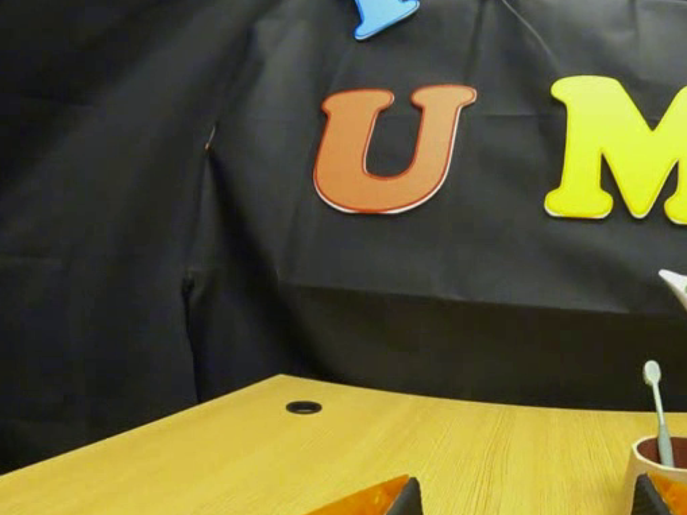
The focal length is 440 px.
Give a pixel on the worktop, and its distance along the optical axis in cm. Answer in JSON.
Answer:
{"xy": [485, 514], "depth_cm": 28.4}

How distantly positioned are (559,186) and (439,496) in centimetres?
53.9

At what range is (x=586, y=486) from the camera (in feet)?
1.02

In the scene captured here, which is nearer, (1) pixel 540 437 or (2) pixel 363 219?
(1) pixel 540 437

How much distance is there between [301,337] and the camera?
771mm

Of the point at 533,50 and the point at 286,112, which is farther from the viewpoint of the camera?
the point at 286,112

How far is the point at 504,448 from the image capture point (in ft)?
1.39

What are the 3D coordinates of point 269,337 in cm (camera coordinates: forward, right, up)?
(80.2, -14.7, -16.1)

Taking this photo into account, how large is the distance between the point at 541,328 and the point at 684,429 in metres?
0.28

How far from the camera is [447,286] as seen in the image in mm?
655

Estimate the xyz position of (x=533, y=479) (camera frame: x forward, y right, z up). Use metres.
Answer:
(0.341, 0.169, -0.249)

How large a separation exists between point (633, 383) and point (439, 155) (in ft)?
1.76

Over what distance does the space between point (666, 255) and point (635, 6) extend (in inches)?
24.43

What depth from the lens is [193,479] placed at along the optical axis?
0.36 m

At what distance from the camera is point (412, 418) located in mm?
551

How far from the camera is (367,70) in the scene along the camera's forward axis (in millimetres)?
816

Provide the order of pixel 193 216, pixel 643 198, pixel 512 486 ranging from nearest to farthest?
pixel 512 486
pixel 643 198
pixel 193 216

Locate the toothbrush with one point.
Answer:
(659, 406)

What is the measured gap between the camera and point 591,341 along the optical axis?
1.805 feet
